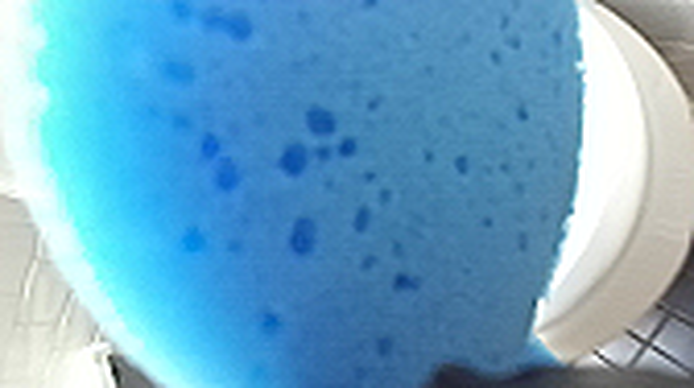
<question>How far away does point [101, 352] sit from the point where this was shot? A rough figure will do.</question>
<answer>roughly 822 mm</answer>
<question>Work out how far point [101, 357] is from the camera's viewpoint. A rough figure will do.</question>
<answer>roughly 816 mm</answer>
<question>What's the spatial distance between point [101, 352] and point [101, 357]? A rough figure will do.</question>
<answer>roughly 10 mm</answer>
